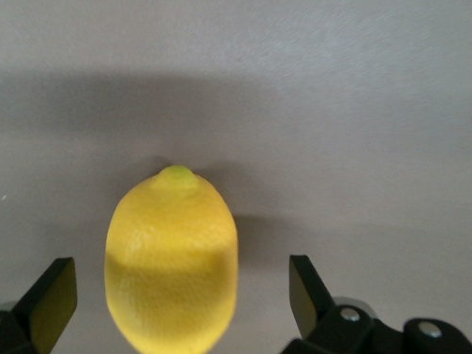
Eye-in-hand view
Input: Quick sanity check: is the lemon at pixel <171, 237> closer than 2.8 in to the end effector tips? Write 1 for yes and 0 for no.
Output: 1
